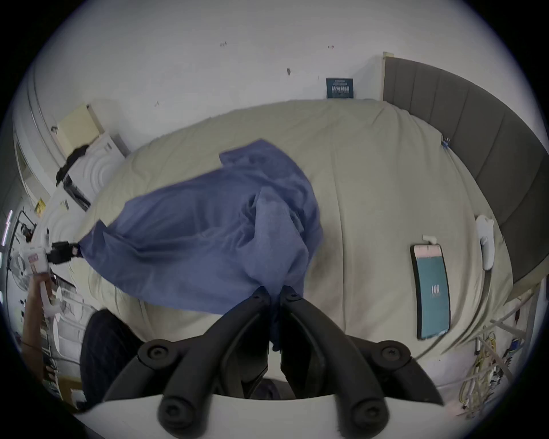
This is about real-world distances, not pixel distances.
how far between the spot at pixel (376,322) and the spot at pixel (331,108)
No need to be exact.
About 0.77 meters.
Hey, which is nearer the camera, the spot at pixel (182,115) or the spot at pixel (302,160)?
The spot at pixel (302,160).
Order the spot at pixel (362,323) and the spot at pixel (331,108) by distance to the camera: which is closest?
The spot at pixel (362,323).
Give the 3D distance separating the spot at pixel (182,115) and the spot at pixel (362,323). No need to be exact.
About 1.35 meters.
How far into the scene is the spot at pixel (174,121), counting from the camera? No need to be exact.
About 0.88 meters.
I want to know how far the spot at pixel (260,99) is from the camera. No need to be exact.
About 0.86 meters.
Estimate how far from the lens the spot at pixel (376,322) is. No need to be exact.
About 0.17 meters.
